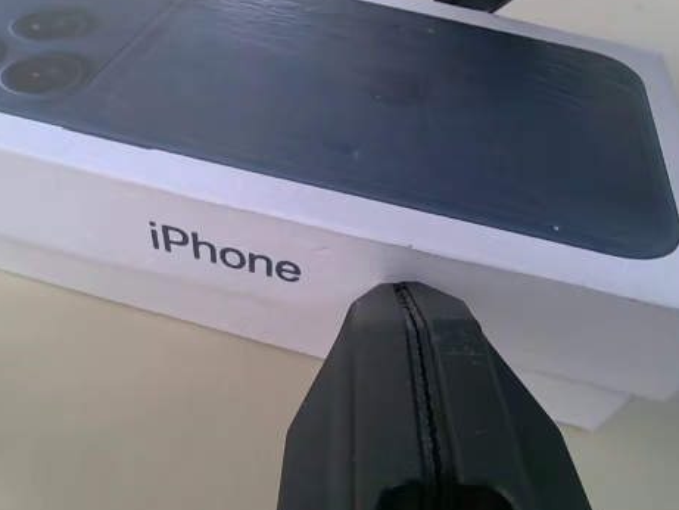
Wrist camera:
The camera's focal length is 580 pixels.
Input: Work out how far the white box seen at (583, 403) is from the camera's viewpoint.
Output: 11.9 cm
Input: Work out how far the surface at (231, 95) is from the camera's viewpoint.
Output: 11.7 cm
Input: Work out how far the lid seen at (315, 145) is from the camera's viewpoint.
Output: 10.7 cm
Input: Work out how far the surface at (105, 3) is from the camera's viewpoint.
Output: 13.9 cm
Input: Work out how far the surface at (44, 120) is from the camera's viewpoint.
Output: 10.6 cm
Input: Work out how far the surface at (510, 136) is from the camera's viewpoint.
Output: 11.7 cm
